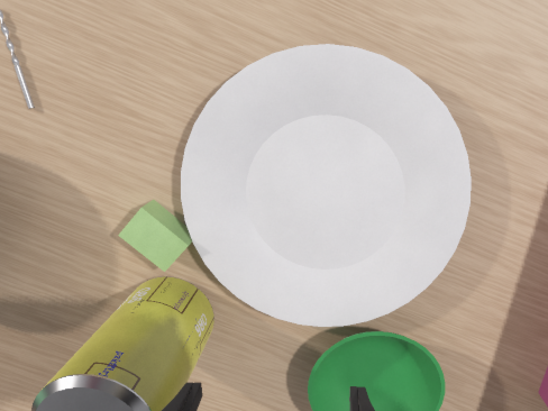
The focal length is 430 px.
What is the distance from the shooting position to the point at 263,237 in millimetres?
314

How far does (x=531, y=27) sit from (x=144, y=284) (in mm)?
311

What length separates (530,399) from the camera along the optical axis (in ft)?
1.071

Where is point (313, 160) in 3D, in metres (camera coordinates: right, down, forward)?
(0.028, -0.030, 0.293)

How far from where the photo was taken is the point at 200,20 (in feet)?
0.930

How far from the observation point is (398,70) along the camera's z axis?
0.854ft

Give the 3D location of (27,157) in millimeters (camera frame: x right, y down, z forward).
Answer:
(-168, -32, 325)

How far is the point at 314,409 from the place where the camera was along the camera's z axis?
324mm

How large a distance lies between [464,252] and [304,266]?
117 millimetres

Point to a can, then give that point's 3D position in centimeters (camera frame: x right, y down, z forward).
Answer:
(124,372), at (-7.7, 8.7, 23.1)

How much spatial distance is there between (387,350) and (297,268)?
9.9 centimetres

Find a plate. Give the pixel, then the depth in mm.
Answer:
[326, 185], 297 mm

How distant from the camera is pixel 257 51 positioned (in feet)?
0.930

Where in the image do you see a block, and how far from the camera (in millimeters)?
[156,235], 305 millimeters

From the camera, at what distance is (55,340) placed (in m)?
0.367

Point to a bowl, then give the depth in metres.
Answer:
(386, 378), 0.333 metres

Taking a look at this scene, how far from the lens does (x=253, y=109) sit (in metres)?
0.283
